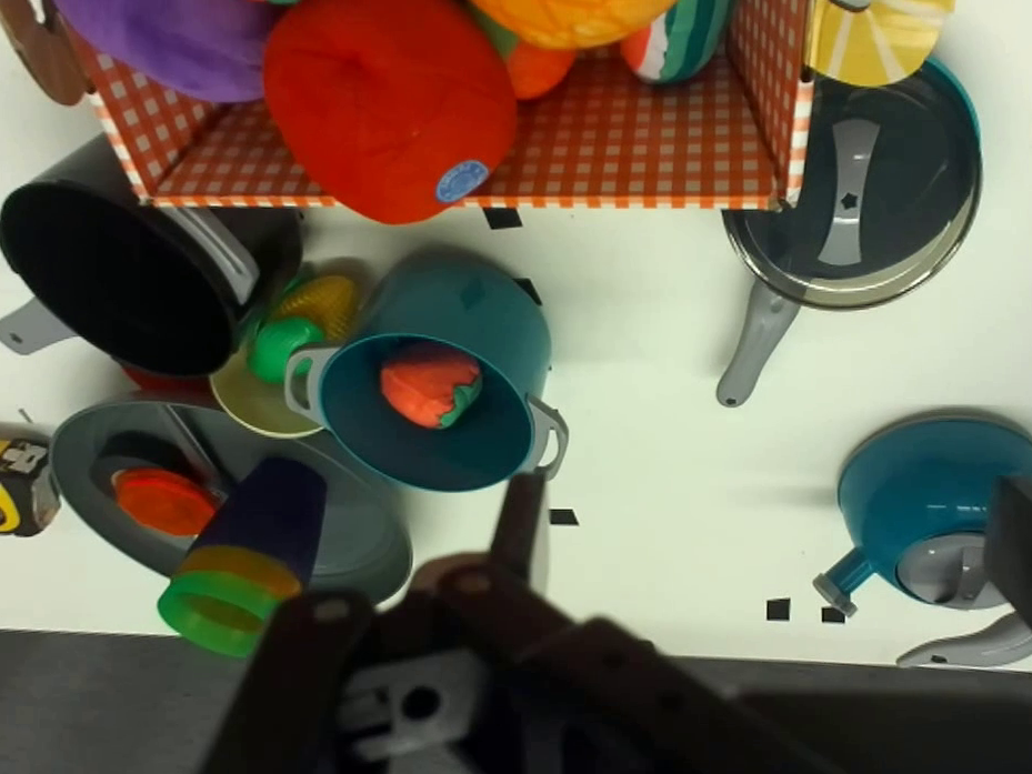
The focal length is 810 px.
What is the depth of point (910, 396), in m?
0.487
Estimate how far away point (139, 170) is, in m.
0.321
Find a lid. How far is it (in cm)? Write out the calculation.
Position in the image: (847, 249)
Endpoints: (792, 298), (950, 79)
Apparent span = √((950 - 792)² + (298 - 79)²) = 270 px
Actual span ≈ 11.8 cm
Distance from the camera = focal length · actual span / apparent span = 810 · 11.8 / 270 = 35.4 cm
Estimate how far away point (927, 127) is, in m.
0.354
